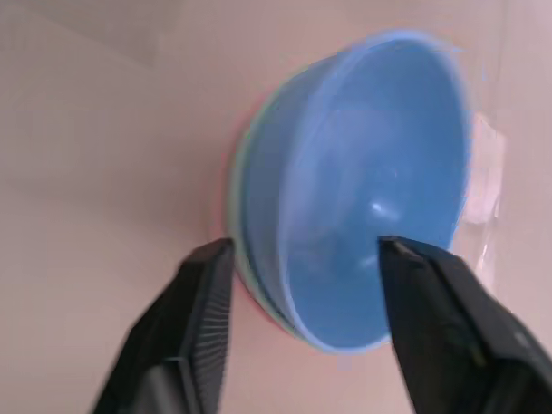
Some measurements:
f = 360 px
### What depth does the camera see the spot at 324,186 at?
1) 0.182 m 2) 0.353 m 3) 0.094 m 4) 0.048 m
1) 0.182 m

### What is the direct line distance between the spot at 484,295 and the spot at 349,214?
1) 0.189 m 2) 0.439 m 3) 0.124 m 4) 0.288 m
3) 0.124 m

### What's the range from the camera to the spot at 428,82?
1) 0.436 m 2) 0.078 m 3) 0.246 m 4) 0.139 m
4) 0.139 m

